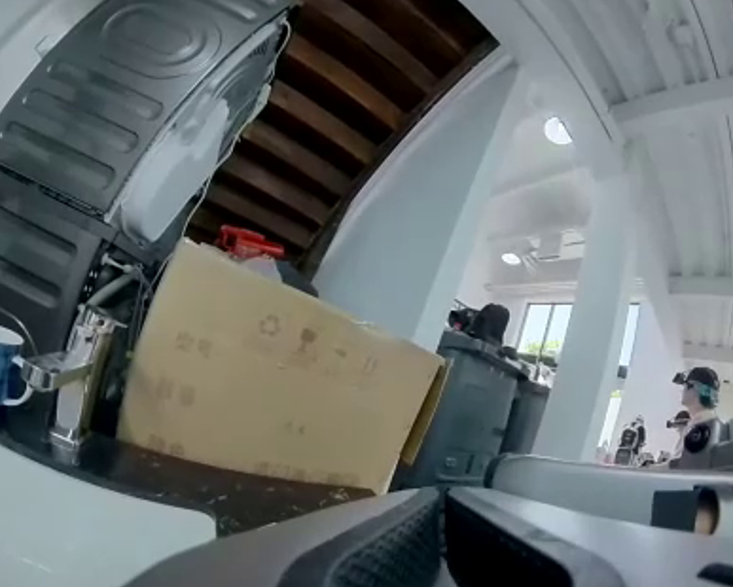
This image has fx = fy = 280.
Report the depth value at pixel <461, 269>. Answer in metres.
That's 0.87 m.

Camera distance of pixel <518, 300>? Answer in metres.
Maybe 3.94 m.

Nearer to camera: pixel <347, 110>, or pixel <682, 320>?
It looks like pixel <347, 110> is nearer.

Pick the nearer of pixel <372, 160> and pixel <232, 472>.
The closer one is pixel <232, 472>.

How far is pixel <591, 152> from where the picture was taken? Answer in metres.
Looks like 1.25 m.

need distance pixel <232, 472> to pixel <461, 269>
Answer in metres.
0.79 m or so.

